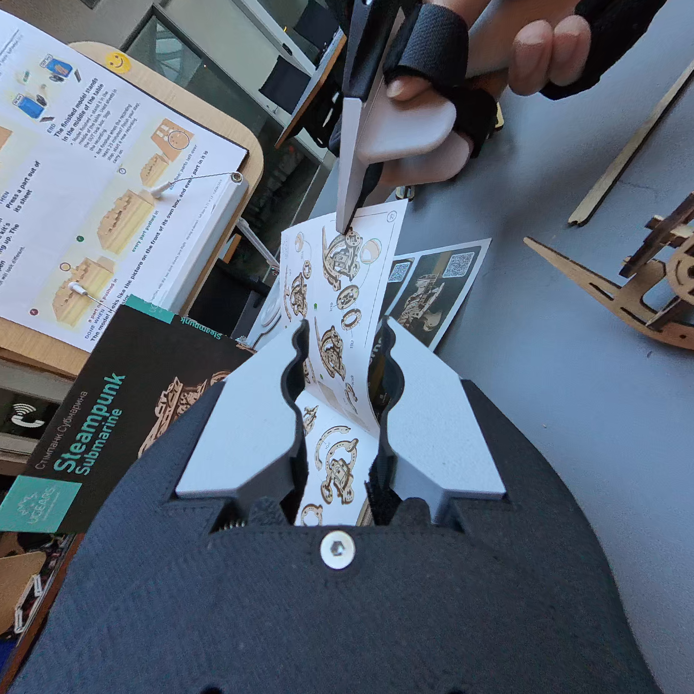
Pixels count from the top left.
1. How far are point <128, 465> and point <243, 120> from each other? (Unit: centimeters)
approx. 500.4 centimeters
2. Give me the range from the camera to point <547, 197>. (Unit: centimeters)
approx. 17.3 centimeters
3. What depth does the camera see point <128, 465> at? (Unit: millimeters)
approx. 258 millimeters
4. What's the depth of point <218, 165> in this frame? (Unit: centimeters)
approx. 34.1 centimeters
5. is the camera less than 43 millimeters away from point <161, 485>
nope
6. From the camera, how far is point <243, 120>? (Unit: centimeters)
approx. 394.0 centimeters
